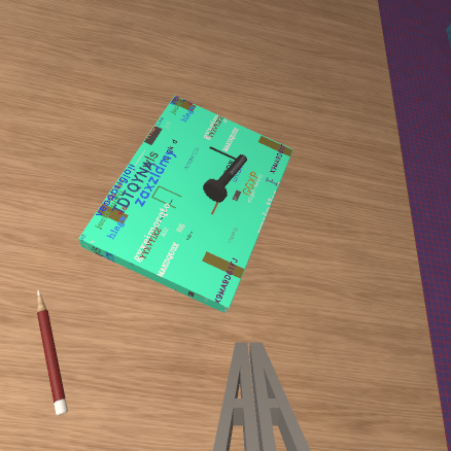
forward reach from the gripper tips to the bolt near (x=218, y=186): 22.8 cm.
the bolt near (x=218, y=186) lateral displacement from the fingertips: Left: 1.0 cm.
TCP vertical move in camera frame for the pen near (x=51, y=358): Down.
the box near (x=177, y=211) L-R distance from jaws: Left: 4.9 cm.
forward TCP travel left to the pen near (x=51, y=358): 12.1 cm.
